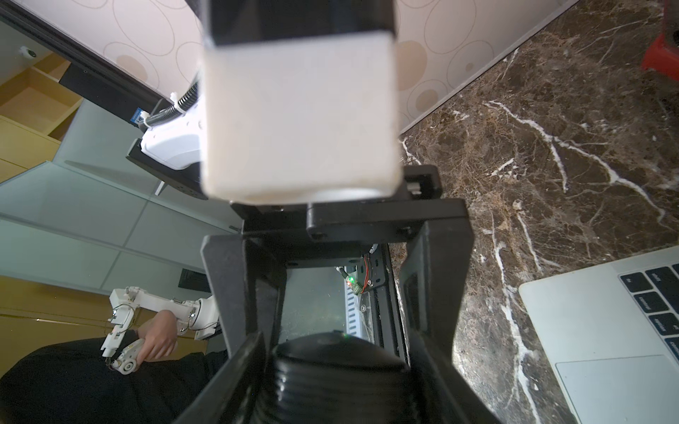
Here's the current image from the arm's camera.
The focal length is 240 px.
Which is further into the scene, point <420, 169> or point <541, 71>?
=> point <541, 71>
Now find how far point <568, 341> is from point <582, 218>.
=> 14.4cm
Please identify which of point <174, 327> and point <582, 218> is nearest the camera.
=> point <582, 218>
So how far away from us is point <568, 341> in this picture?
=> 26.7cm
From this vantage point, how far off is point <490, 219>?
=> 38.3cm
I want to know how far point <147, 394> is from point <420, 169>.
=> 109.1cm
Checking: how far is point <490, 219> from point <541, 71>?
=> 26.9cm
